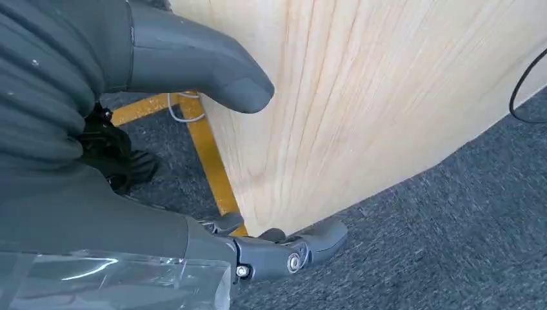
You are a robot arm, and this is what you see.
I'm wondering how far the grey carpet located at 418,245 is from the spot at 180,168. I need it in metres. ~0.591 metres.
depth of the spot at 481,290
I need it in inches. ~23.8 inches.
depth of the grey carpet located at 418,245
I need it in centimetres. ~63.7 centimetres.
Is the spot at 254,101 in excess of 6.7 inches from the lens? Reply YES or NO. NO.
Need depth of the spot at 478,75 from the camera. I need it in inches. ~11.1 inches.
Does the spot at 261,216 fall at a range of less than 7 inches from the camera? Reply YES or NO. NO.
